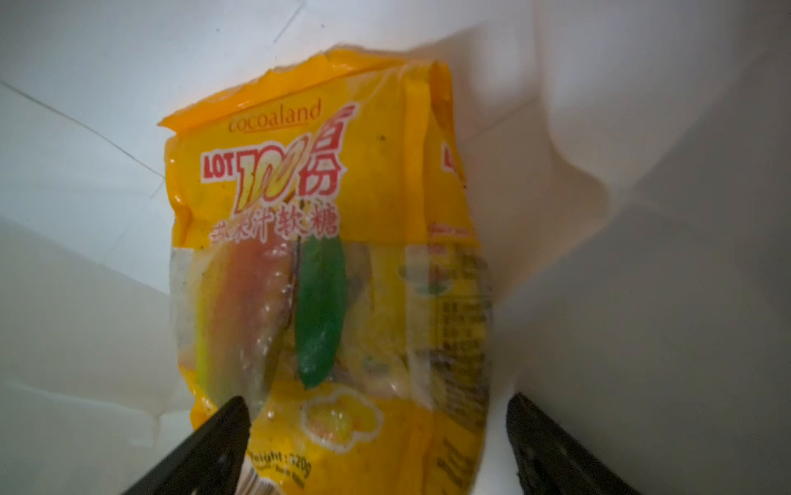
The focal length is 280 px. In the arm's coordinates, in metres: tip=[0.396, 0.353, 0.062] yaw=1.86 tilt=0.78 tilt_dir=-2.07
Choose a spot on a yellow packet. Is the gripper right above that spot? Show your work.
Yellow packet: at (314, 155)
Spot straight below the gripper: (375, 408)
Gap right in the image ≈ -0.016 m
Gap up in the image ≈ 0.082 m
Image right, in the arm's axes = (cos(yaw), sin(yaw)) = (cos(1.86), sin(1.86)) = (-0.285, 0.958)
Image up, in the arm's axes = (-sin(yaw), cos(yaw)) = (-0.958, -0.285)
Move = gap right × image right + gap up × image up = -0.016 × (-0.285, 0.958) + 0.082 × (-0.958, -0.285) = (-0.074, -0.039) m
New position = tip + move = (0.396, 0.353) + (-0.074, -0.039) = (0.322, 0.314) m
Distance to move = √((-0.074)² + (-0.039)²) = 0.084 m
Lined up (within 0.02 m)? 0.084 ≥ 0.02, so no
